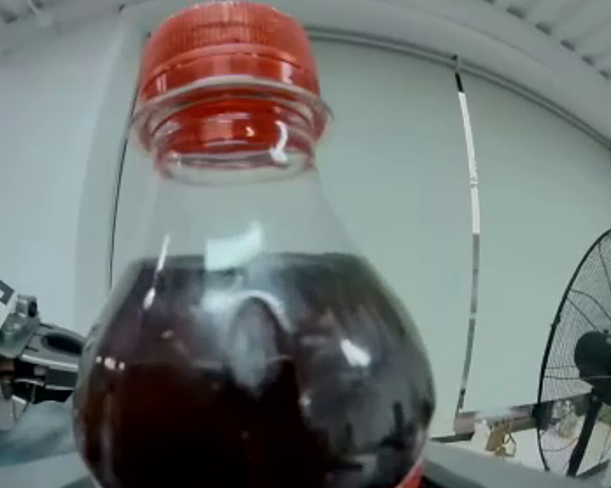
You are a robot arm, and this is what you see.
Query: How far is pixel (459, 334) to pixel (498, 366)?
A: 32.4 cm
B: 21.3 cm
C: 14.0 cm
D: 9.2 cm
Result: A: 32.4 cm
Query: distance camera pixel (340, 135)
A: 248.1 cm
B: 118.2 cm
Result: B: 118.2 cm
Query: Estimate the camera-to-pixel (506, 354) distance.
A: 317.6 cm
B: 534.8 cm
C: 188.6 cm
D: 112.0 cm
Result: D: 112.0 cm
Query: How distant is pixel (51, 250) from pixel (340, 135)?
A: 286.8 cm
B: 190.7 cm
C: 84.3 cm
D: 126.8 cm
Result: D: 126.8 cm
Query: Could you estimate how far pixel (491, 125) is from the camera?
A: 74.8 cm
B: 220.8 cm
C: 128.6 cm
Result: C: 128.6 cm
